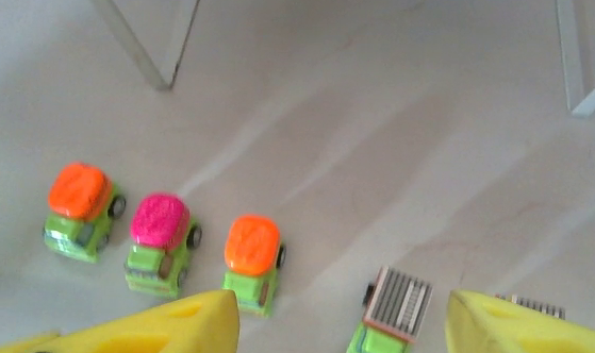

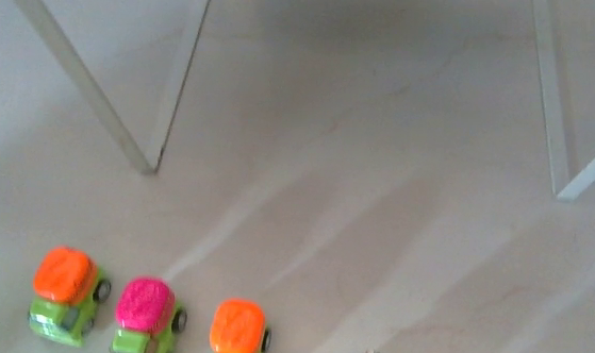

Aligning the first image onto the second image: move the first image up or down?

Down

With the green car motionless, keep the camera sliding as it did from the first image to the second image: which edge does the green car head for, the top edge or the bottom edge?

The bottom edge

